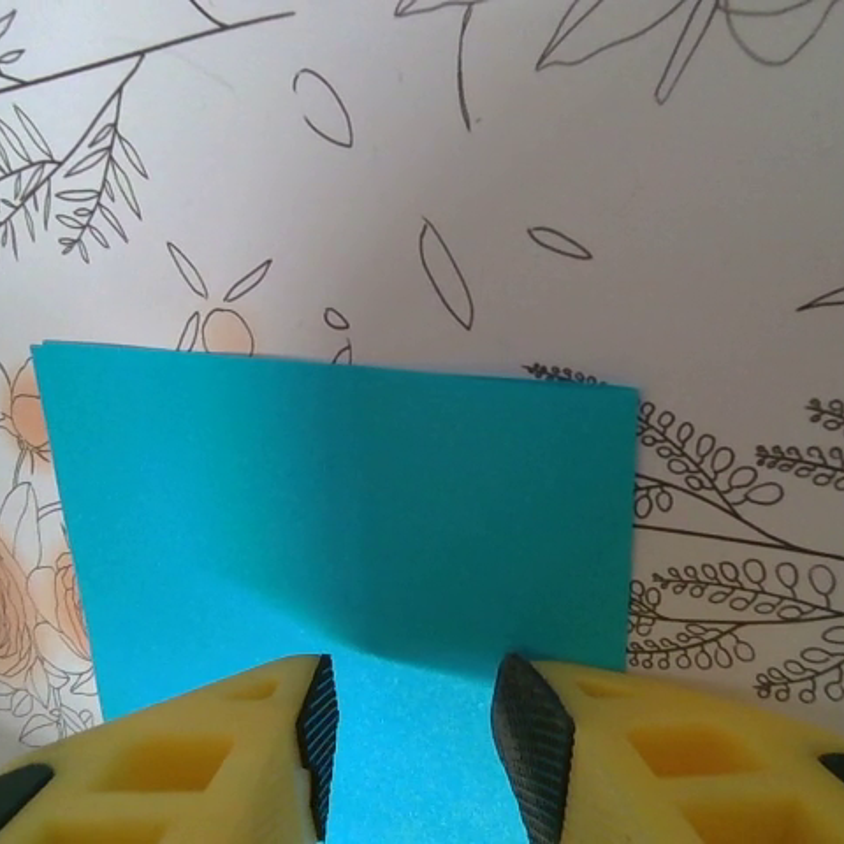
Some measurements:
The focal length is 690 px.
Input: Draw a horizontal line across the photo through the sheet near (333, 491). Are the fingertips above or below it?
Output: Below
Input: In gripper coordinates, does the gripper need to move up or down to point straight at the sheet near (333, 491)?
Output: Up
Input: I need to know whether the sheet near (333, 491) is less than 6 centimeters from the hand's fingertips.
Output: Yes
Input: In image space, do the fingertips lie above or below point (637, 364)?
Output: Below
